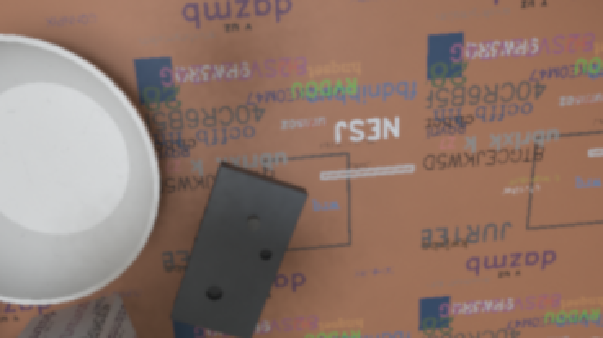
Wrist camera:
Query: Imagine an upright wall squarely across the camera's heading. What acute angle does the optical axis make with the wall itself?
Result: About 15°.
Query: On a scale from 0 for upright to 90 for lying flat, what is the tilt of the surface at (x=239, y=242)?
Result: About 90°.
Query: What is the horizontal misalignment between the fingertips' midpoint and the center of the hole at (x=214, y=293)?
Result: About 61 millimetres.
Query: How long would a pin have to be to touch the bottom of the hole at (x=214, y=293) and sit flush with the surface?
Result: About 7 millimetres.
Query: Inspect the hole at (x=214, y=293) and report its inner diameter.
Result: About 10 millimetres.
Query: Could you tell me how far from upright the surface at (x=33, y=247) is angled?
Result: About 37°.
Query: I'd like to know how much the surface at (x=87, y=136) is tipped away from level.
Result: About 0°.
